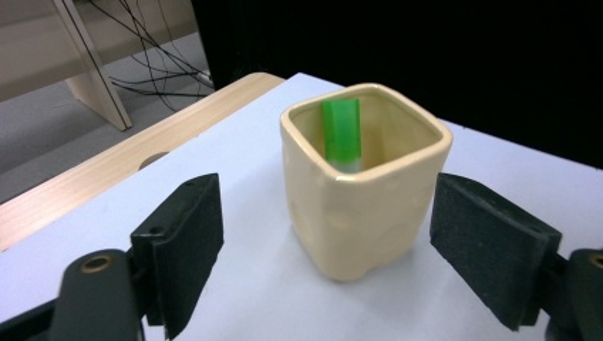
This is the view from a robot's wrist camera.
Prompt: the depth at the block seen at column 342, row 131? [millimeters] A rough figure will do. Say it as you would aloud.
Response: Two hundred one millimetres.

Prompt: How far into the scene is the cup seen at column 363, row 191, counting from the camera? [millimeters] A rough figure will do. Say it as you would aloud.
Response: One hundred sixty millimetres.

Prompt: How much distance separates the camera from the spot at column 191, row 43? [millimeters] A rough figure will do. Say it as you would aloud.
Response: Two thousand forty-eight millimetres.

